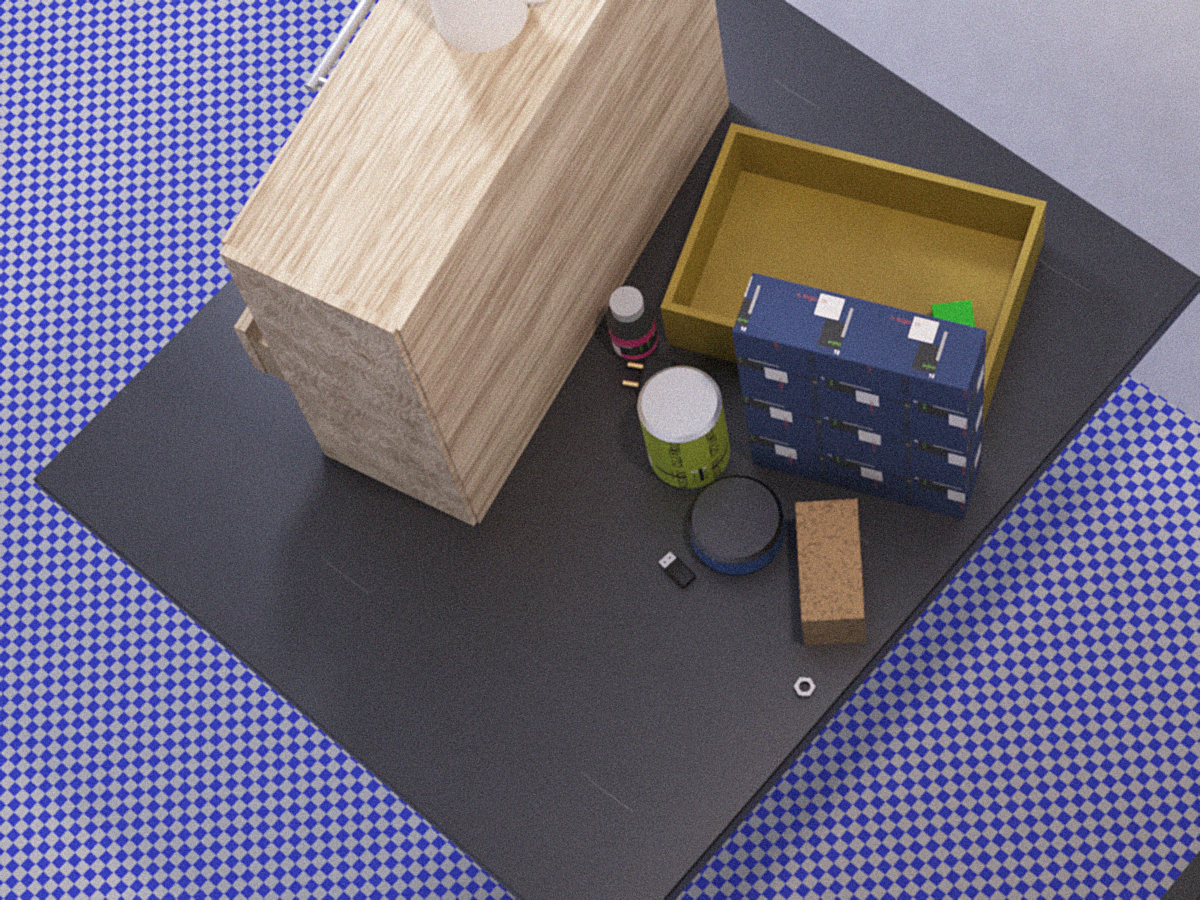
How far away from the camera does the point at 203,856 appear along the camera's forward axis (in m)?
3.08

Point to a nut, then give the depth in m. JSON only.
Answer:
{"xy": [802, 682], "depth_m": 2.292}

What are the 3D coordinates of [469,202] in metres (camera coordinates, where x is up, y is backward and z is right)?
(0.195, -2.076, -0.103)

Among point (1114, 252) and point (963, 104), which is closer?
point (1114, 252)

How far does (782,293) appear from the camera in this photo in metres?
2.15

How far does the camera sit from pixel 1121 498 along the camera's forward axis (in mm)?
3129

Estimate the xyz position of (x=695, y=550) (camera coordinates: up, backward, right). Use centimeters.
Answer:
(-9.0, -234.8, 8.5)

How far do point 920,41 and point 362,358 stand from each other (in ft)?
3.35

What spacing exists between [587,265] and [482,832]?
20.15 inches

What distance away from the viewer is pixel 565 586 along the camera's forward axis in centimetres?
236.0

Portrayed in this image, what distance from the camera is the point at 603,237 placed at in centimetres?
237.4

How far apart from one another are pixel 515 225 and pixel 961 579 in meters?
1.12

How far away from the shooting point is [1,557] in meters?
3.27

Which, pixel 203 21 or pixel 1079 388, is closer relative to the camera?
pixel 1079 388

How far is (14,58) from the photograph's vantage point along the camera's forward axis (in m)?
3.57

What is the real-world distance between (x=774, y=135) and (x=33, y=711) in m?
1.28

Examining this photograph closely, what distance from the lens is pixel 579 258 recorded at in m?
2.34
